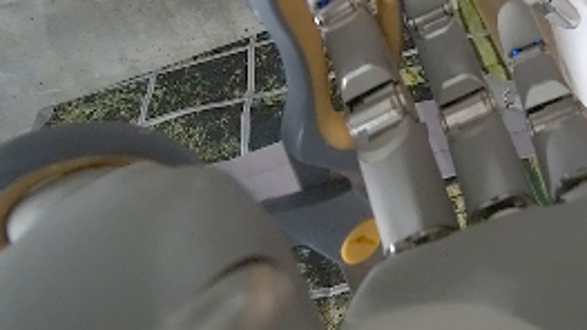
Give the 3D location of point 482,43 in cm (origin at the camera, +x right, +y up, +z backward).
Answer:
(34.1, 20.0, -83.9)

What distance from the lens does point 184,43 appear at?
1.168 metres

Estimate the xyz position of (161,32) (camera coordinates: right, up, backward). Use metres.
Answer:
(-0.262, 0.265, -1.150)

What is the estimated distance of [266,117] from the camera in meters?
0.932

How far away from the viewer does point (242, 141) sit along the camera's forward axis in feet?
3.005

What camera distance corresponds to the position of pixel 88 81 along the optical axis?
48.73 inches

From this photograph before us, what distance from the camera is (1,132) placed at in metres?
1.333

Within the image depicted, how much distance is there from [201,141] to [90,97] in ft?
1.017

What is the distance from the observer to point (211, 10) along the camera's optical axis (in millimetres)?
1110

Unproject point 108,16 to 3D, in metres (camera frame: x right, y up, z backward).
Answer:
(-0.353, 0.282, -1.120)

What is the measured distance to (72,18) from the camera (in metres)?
1.122

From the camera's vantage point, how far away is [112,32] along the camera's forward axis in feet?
3.766

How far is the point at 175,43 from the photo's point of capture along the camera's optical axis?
1.168 meters
